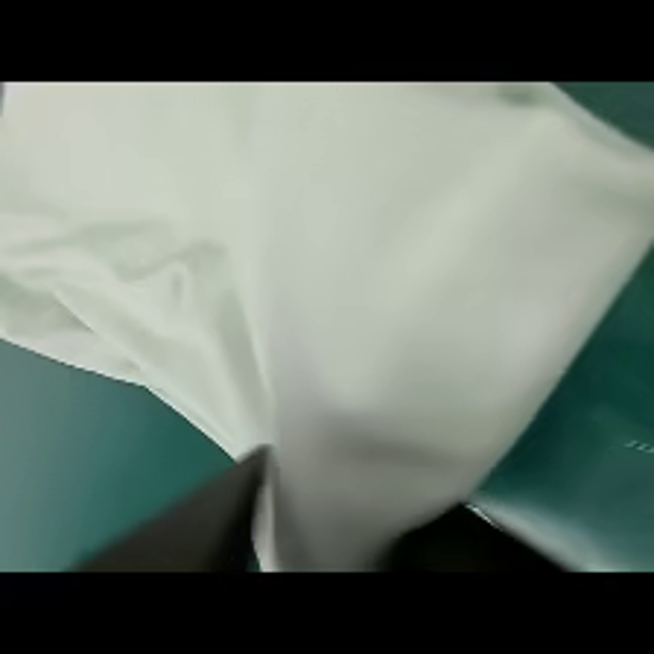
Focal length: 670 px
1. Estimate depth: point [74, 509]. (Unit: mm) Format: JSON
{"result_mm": 372}
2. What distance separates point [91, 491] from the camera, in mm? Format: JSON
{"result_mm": 365}
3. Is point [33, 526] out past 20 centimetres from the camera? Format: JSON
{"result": true}
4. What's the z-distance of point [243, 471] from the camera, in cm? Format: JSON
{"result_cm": 14.5}
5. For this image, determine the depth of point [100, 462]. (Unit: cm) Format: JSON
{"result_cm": 35.9}
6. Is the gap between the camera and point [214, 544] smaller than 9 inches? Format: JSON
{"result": true}
